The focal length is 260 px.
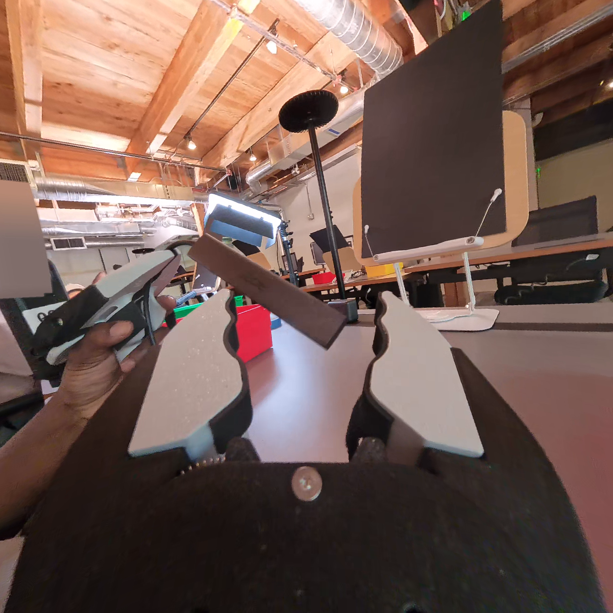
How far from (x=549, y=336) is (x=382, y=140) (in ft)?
1.728

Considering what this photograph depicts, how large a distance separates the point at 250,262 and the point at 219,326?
8.4cm

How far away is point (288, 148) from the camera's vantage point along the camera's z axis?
12.790 feet

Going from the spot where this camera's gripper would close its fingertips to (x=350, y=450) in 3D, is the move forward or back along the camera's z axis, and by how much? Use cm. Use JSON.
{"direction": "forward", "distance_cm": 8.0}

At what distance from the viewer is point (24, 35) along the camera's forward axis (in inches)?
78.56

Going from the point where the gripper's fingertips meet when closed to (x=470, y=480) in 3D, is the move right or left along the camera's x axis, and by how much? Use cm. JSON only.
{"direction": "right", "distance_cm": 3.5}

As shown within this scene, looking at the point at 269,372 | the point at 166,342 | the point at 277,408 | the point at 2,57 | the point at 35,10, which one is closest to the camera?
the point at 166,342

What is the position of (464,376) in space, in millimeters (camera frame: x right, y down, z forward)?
(48, 21, 78)

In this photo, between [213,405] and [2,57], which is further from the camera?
[2,57]

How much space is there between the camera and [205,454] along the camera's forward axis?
0.065 meters

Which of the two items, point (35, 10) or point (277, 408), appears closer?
point (277, 408)

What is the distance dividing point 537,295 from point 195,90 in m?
3.749

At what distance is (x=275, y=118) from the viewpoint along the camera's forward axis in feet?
12.069

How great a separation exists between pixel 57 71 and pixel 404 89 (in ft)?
13.600

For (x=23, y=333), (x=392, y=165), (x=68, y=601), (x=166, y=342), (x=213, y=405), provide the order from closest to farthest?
1. (x=68, y=601)
2. (x=213, y=405)
3. (x=166, y=342)
4. (x=23, y=333)
5. (x=392, y=165)

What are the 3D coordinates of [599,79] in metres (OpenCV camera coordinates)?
(5.020, -3.888, 4.408)

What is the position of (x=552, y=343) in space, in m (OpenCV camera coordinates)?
(0.346, 0.051, 0.361)

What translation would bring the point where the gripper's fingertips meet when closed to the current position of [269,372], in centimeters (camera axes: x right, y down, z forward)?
(-6.4, 12.4, 30.4)

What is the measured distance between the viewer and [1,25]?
7.381ft

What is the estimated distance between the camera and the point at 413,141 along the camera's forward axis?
55.4 cm

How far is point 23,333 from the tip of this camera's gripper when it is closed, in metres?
0.259

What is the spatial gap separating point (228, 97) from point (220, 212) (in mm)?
3849

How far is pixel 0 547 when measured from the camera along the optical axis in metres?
0.176

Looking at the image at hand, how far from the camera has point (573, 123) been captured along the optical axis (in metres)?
4.979

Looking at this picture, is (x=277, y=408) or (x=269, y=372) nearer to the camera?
(x=277, y=408)

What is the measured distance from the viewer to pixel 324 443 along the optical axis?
0.243m

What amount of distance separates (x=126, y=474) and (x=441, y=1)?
146.51 inches
